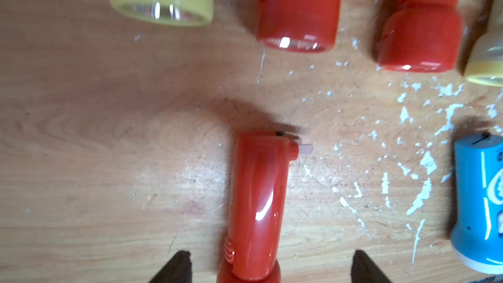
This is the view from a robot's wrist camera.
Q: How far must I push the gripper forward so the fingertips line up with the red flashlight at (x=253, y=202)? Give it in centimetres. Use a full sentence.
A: The along-axis distance from the fingertips to the red flashlight at (x=253, y=202) works out to 4.2cm.
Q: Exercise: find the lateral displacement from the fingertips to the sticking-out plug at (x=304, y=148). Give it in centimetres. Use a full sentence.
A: The lateral move that lines the hand up with the sticking-out plug at (x=304, y=148) is 2.7cm right.
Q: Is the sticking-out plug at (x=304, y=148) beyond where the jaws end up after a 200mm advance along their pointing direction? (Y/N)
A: N
